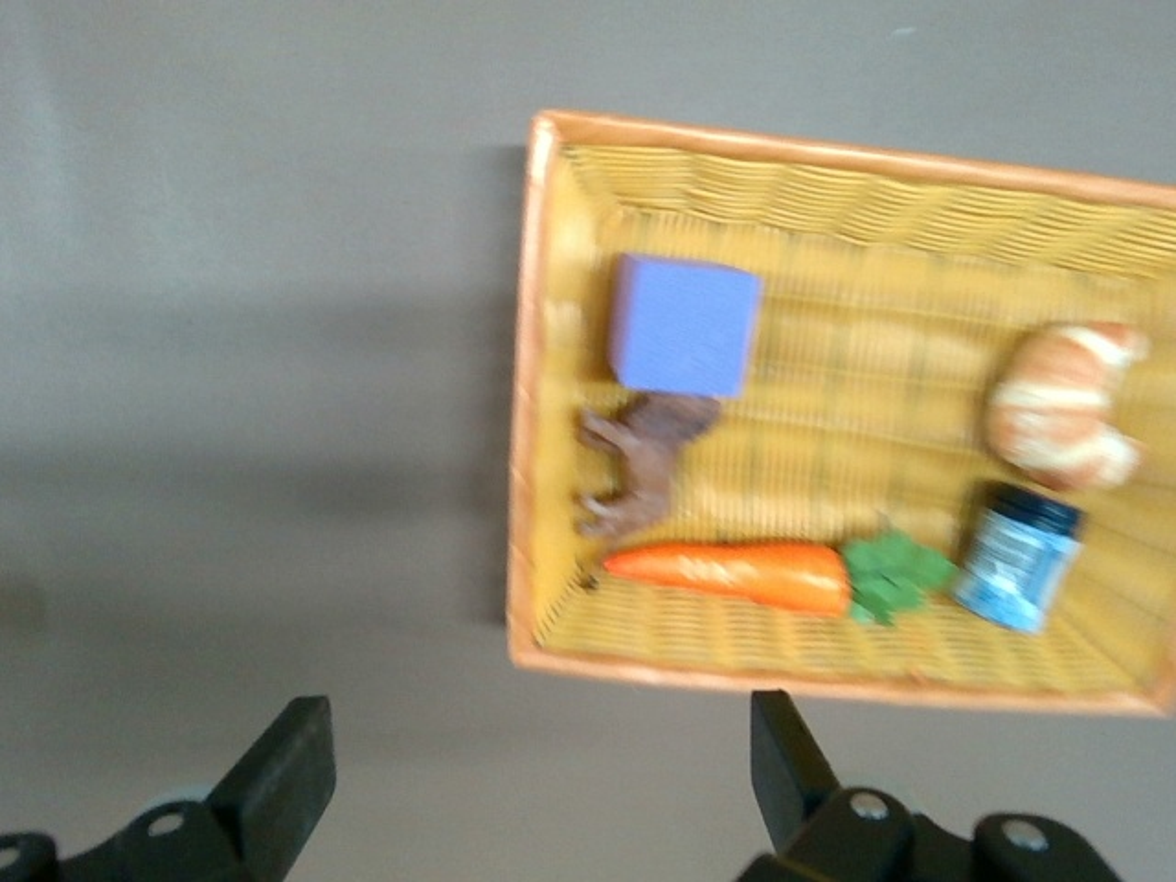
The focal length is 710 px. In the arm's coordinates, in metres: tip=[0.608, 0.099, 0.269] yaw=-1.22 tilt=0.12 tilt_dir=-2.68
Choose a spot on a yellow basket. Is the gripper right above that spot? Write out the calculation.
Yellow basket: at (908, 265)
Where the gripper would land: (562, 456)
Error right in the image: about 0.197 m
Error up in the image: about 0.100 m
Image right, in the arm's axes = (cos(yaw), sin(yaw)) = (cos(-1.22), sin(-1.22)) = (0.344, -0.939)
Image up, in the arm's axes = (-sin(yaw), cos(yaw)) = (0.939, 0.344)
Move = error right * image right + error up * image up = 0.197 * (0.344, -0.939) + 0.100 * (0.939, 0.344) = (0.162, -0.151) m
New position = tip + move = (0.608, 0.099) + (0.162, -0.151) = (0.770, -0.052) m
Length of the move = sqrt(0.162^2 + (-0.151)^2) = 0.221 m
Lined up (within 0.02 m)? 0.221 >= 0.02, so no
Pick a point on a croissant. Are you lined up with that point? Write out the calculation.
Croissant: at (1048, 427)
Where the gripper would land: (562, 456)
Error right in the image: about 0.265 m
Error up in the image: about 0.013 m
Image right, in the arm's axes = (cos(yaw), sin(yaw)) = (cos(-1.22), sin(-1.22)) = (0.344, -0.939)
Image up, in the arm's axes = (-sin(yaw), cos(yaw)) = (0.939, 0.344)
Move = error right * image right + error up * image up = 0.265 * (0.344, -0.939) + 0.013 * (0.939, 0.344) = (0.103, -0.244) m
New position = tip + move = (0.608, 0.099) + (0.103, -0.244) = (0.711, -0.145) m
Length of the move = sqrt(0.103^2 + (-0.244)^2) = 0.265 m
Lined up (within 0.02 m)? 0.265 >= 0.02, so no
